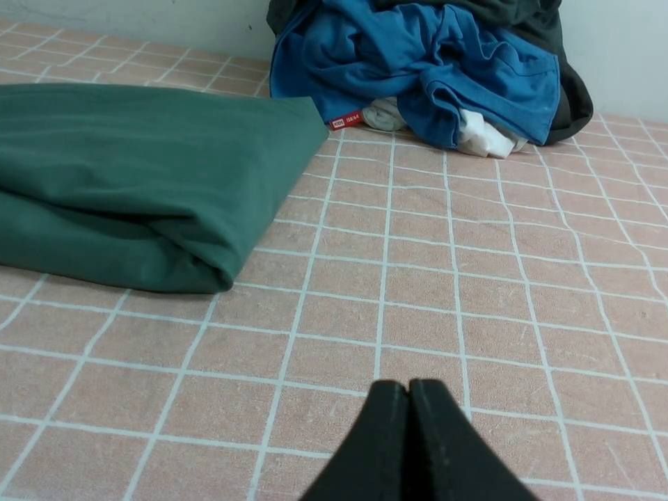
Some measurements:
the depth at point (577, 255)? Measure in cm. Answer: 45.3
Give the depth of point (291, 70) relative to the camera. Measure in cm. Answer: 59.9
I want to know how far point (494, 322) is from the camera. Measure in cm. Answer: 37.7
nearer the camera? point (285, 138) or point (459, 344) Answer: point (459, 344)
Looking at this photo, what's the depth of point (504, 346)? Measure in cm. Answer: 35.8
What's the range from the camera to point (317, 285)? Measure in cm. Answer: 39.2
